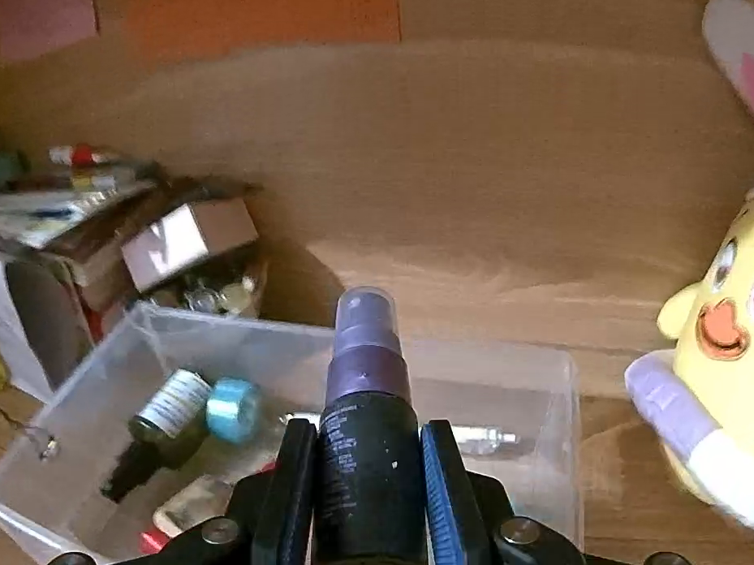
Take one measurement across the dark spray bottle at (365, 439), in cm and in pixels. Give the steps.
True span ~ 2.4 cm
Endpoints: (319, 436), (420, 443)
Span in pixels = sqrt((420 - 319)**2 + (443 - 436)**2) = 101 px
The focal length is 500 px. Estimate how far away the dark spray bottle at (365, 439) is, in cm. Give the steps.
Depth = focal length * true span / span in pixels = 500 * 2.4 / 101 = 11.9 cm
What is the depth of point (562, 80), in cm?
25.3
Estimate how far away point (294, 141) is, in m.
0.327
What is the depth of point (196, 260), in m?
0.319
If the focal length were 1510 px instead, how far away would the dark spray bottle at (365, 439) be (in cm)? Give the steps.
Depth = focal length * true span / span in pixels = 1510 * 2.4 / 101 = 35.9 cm
